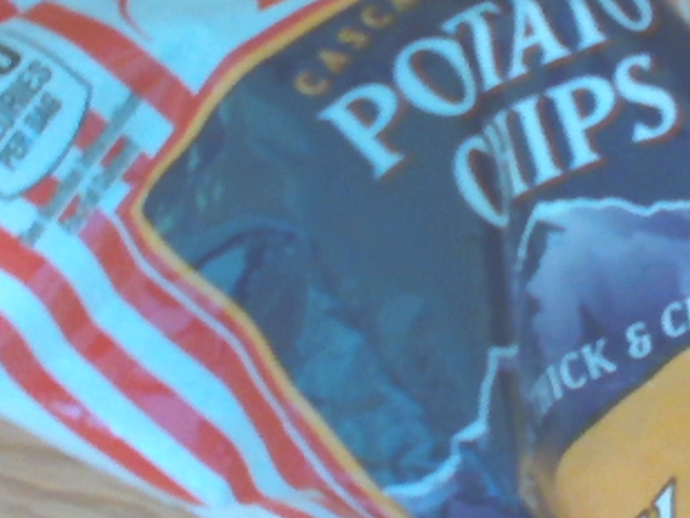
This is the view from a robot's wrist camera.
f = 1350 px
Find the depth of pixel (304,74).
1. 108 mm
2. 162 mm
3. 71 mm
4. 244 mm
2
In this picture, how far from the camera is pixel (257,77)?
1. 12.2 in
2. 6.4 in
2
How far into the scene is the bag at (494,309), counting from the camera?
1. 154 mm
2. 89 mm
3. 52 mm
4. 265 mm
1
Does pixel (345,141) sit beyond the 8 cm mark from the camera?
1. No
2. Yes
2
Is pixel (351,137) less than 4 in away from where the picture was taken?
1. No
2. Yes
1
